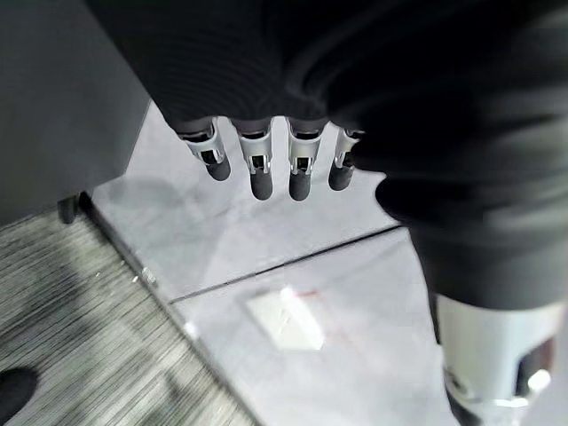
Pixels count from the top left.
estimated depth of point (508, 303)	6.2 centimetres
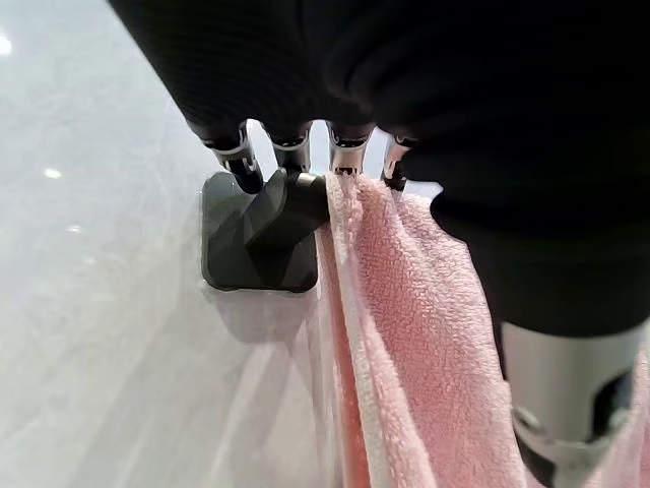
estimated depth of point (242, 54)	6.4 centimetres
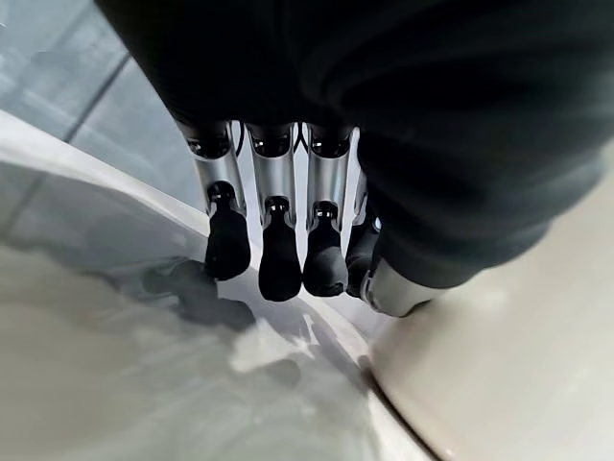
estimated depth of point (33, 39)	27.9 centimetres
